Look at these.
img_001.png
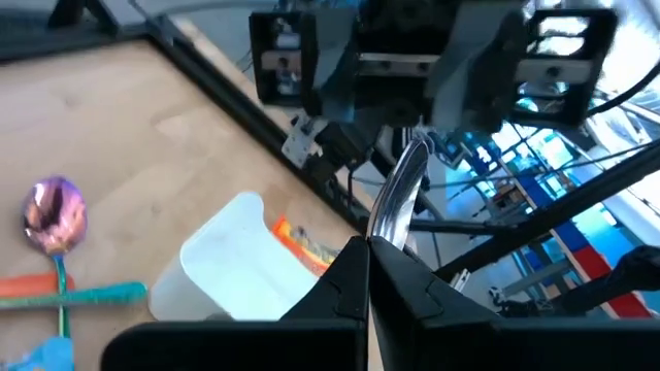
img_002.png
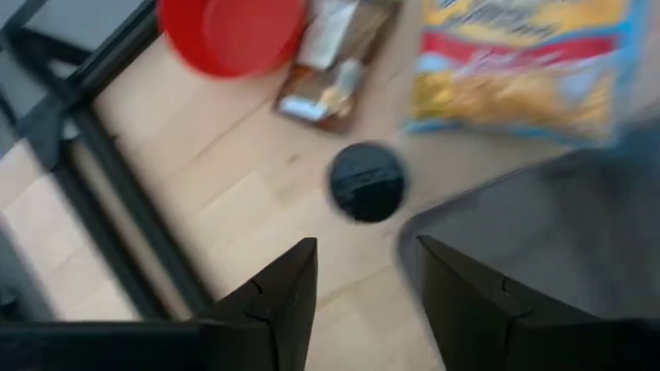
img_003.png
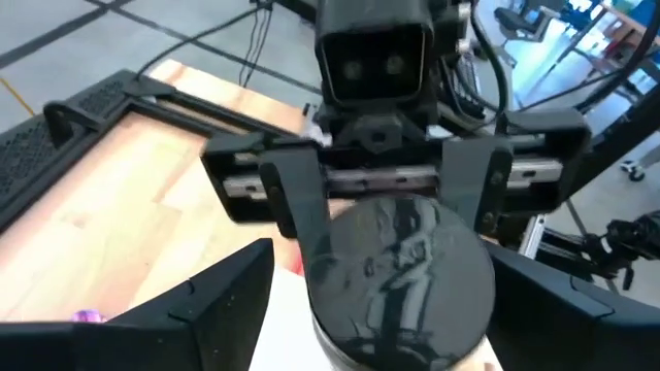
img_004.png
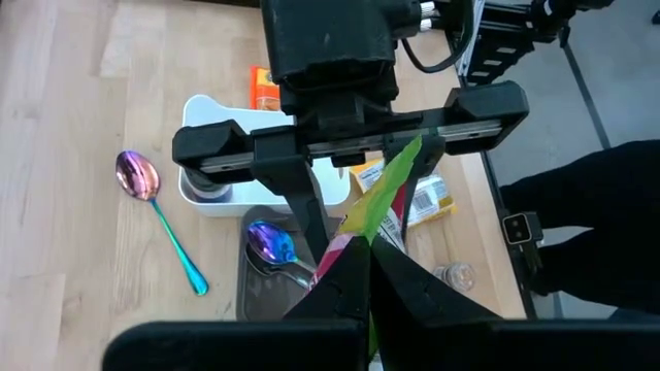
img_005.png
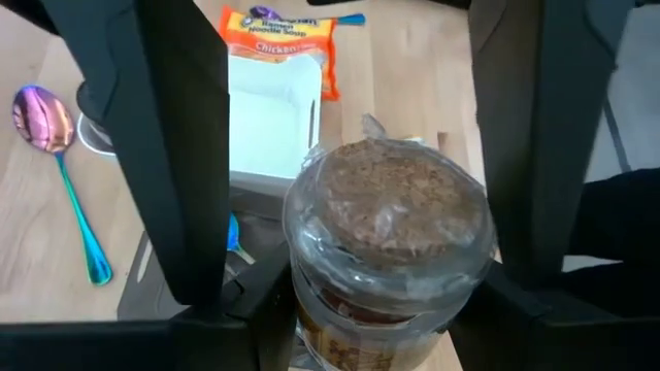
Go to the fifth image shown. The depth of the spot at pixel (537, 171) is 58 mm.
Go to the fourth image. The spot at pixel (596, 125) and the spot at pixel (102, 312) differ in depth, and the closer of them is the spot at pixel (102, 312).
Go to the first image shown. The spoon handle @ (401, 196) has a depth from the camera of 127 mm.
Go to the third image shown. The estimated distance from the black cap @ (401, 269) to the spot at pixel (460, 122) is 802 mm.
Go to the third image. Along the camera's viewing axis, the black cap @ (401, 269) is 79 mm out.
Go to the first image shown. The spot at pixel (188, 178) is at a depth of 425 mm.
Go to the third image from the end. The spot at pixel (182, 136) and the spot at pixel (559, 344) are 581 mm apart.
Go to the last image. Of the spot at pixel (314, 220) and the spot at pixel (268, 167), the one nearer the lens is the spot at pixel (314, 220).
